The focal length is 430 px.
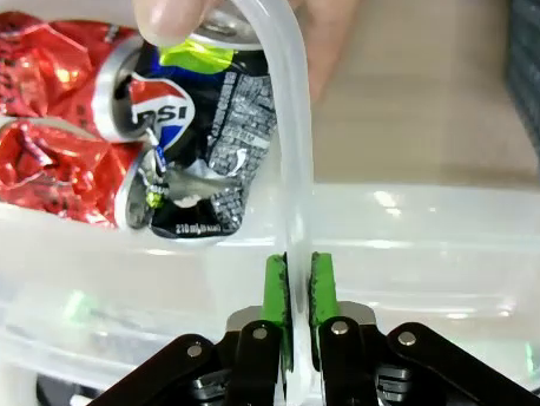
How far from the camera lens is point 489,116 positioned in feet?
1.012

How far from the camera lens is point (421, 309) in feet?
1.478

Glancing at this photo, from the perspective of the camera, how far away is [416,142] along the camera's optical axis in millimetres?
337

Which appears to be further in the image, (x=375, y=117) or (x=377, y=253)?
(x=377, y=253)

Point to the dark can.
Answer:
(208,129)

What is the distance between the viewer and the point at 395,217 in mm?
382

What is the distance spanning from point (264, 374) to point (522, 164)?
1.073 feet

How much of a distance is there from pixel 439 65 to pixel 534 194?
0.155 metres

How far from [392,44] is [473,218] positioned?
18.0 cm

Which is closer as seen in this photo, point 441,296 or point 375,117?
point 375,117

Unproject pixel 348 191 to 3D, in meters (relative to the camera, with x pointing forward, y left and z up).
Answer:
(0.379, -0.070, 0.010)

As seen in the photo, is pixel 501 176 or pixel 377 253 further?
pixel 377 253

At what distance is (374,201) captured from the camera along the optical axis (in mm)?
378

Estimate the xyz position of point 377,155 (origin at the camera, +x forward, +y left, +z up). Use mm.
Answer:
(352, -91, 40)

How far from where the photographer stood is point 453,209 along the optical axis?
0.367 meters

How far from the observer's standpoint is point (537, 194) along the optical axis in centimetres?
33.8

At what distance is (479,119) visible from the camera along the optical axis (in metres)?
0.313

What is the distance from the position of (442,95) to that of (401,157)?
0.065 m
